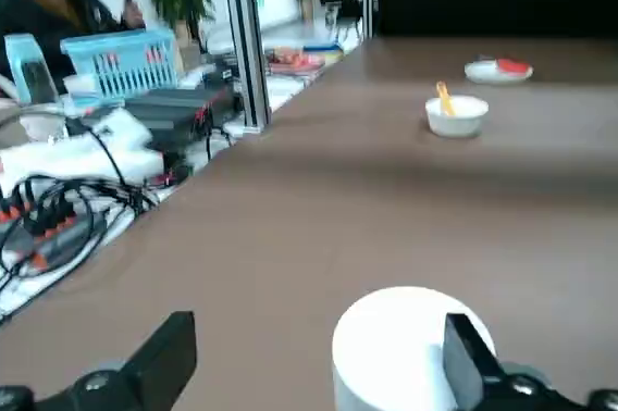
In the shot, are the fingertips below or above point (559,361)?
above
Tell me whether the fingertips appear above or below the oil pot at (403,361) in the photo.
above
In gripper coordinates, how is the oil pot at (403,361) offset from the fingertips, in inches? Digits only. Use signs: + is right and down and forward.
[1.1, 0.4, -0.4]
